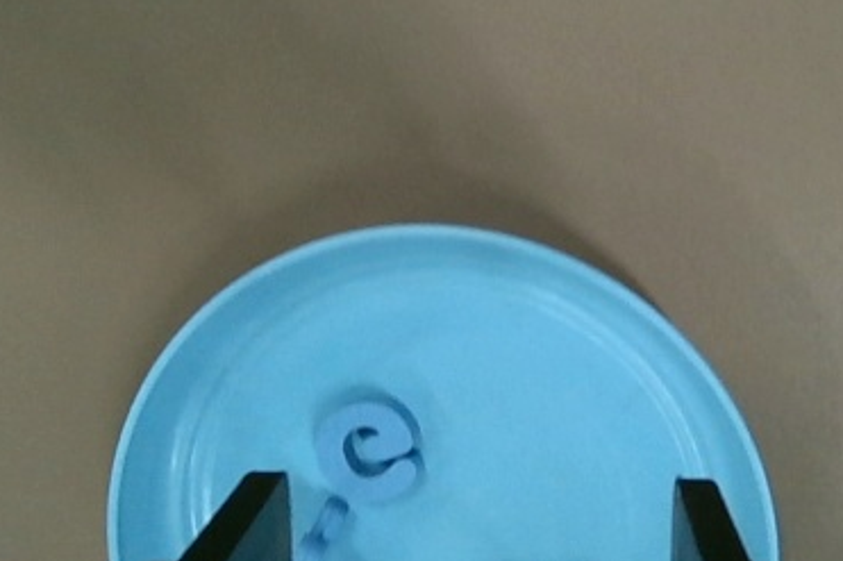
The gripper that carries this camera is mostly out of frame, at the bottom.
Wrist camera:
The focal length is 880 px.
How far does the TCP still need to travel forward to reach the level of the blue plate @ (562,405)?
101mm
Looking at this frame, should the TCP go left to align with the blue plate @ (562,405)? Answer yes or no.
no
